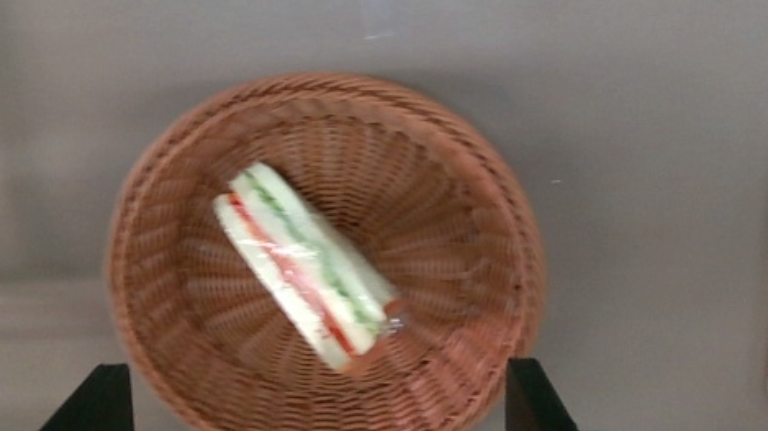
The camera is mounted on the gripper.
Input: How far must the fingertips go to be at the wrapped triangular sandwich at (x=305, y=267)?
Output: I estimate 9in.
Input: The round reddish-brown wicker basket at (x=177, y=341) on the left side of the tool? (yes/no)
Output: yes
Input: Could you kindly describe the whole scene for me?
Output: A round, reddish-brown wicker basket is seen from above on a grey surface, with a wrapped sandwich lying inside it. The sandwich has white bread with layers of red and green filling. Two dark gripper fingers are visible along the bottom of the photo.
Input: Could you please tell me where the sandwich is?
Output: Inside the wicker basket.
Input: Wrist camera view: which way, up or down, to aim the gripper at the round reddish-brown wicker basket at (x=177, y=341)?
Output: Direction: down.
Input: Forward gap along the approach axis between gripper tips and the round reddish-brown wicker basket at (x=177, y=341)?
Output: Something like 11in.
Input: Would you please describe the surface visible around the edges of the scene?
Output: It is a plain, smooth-looking grey surface.
